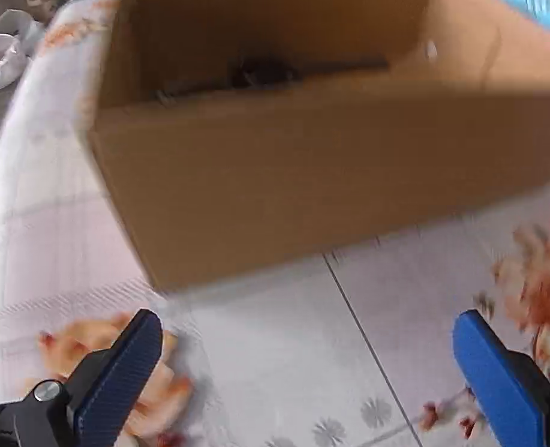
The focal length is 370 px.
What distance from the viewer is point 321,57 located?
0.338 meters

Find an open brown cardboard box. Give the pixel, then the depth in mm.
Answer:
(333,172), 150 mm

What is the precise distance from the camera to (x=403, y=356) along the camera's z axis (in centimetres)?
17.4

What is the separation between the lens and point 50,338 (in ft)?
0.554

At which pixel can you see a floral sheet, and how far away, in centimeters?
(279, 370), 17.1 centimeters

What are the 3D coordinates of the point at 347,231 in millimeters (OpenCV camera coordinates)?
(39, 4, 194)

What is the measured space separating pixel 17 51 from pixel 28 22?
9.59 inches

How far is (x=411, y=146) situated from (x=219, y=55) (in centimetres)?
22.6

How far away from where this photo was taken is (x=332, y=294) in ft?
0.645

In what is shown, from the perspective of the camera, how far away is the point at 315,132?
0.420 feet

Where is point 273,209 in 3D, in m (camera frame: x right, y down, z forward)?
(-0.001, -0.006, 0.158)

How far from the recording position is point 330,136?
13.1 centimetres

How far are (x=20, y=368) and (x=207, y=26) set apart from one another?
0.288m

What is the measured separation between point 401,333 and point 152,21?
29.3cm

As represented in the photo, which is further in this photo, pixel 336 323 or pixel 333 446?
pixel 336 323

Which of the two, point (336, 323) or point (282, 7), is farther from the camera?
point (282, 7)

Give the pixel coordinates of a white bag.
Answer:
(0, 52)

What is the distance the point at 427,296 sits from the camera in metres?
0.195

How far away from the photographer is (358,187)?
0.535 ft

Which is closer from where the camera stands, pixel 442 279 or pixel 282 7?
pixel 442 279
